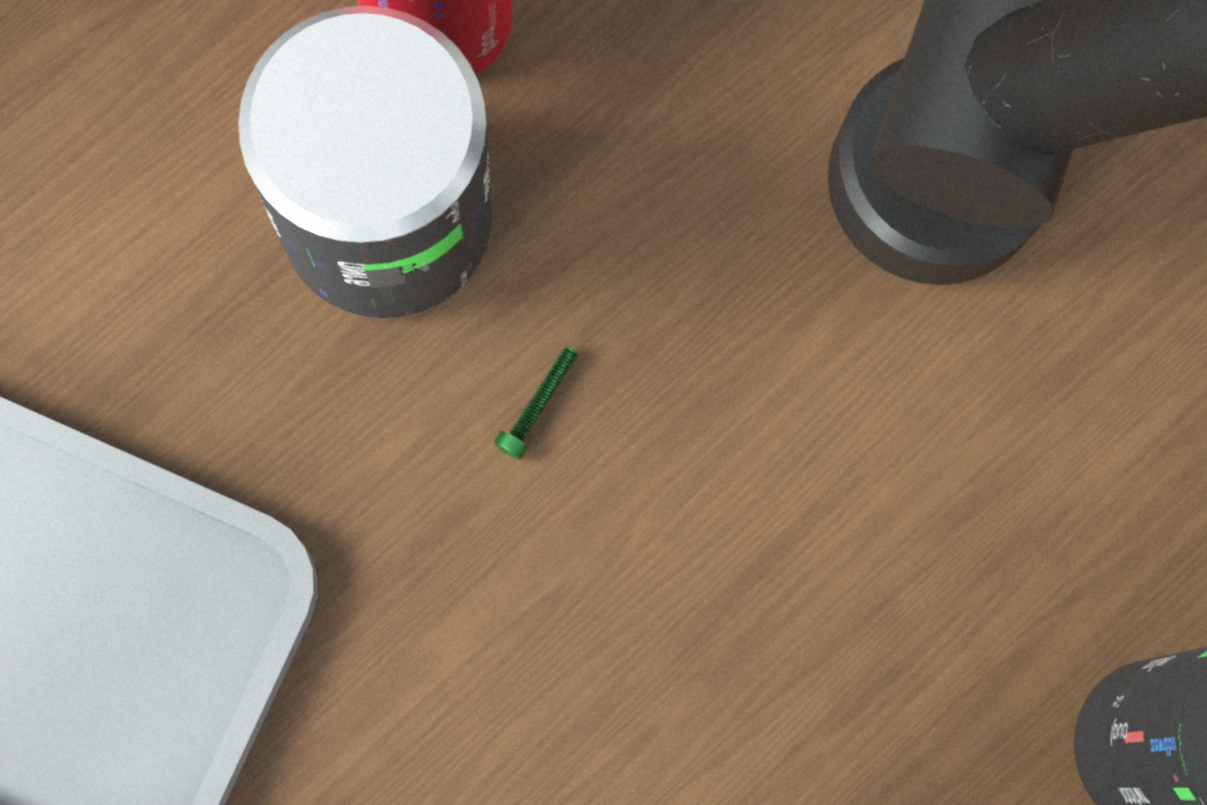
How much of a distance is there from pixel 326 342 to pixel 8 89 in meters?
0.146

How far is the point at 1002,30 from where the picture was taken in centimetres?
60.1

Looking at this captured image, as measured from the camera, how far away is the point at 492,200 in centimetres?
72.3

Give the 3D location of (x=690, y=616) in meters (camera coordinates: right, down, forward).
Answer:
(0.030, 0.073, 0.698)

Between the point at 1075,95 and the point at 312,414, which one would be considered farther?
the point at 312,414

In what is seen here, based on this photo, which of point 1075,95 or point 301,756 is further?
point 301,756

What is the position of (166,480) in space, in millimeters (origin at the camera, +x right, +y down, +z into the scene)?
(-146, 26, 686)

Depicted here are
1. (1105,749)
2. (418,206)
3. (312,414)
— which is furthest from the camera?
(312,414)

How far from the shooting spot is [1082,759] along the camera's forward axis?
685 mm

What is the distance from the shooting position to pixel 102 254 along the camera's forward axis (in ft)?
2.343

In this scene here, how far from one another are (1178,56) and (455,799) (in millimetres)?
335

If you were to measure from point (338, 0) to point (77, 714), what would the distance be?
265mm

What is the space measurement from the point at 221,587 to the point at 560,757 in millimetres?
128

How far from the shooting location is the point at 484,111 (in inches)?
24.31

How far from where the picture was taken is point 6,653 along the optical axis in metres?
0.685

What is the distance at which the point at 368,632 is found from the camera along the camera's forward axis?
69.3 centimetres

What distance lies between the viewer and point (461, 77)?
2.019 feet

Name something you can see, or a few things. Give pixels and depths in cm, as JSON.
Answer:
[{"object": "bolt", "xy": [535, 406], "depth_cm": 70.1}]
